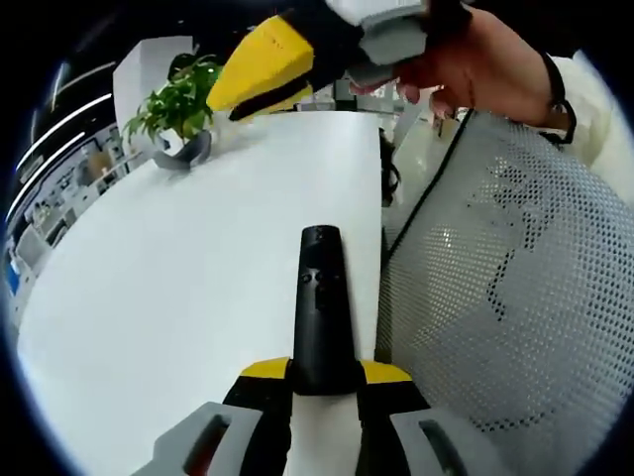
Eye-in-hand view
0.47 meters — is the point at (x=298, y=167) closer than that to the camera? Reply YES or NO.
YES
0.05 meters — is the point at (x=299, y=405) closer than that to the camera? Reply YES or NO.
NO
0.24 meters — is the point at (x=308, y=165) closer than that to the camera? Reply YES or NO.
NO
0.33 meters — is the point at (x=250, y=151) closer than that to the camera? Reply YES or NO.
NO
